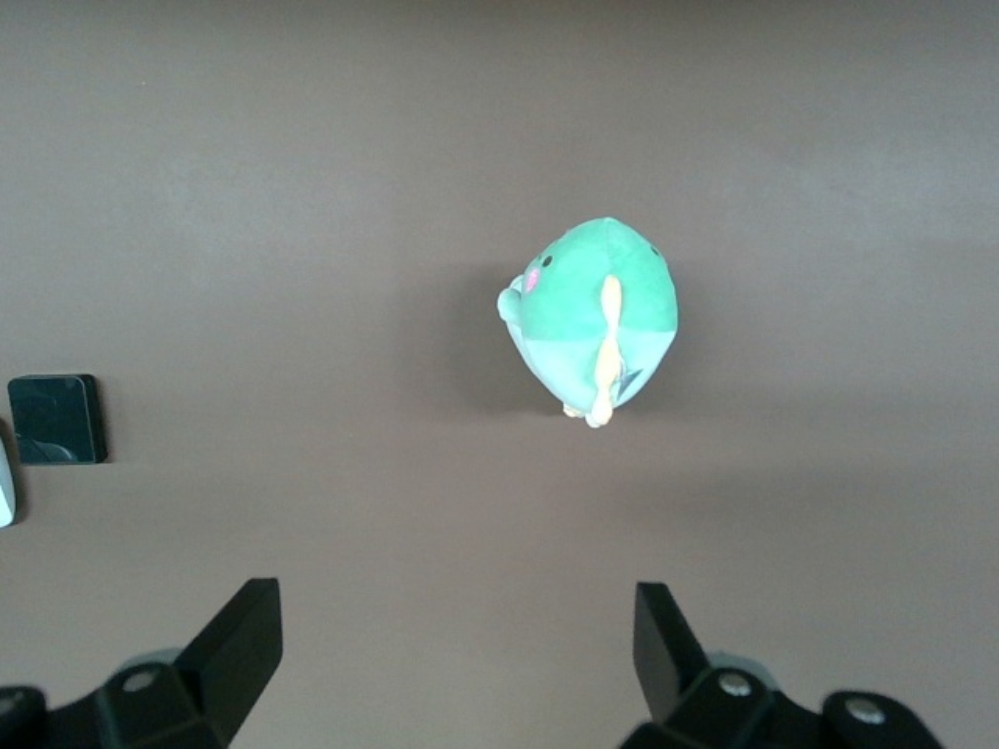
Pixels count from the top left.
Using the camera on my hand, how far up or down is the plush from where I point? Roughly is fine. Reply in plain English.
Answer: Approximately 72 millimeters up.
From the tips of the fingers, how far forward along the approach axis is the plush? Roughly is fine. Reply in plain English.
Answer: Around 208 millimeters forward.
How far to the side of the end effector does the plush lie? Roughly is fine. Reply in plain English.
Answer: About 69 millimeters to the right.
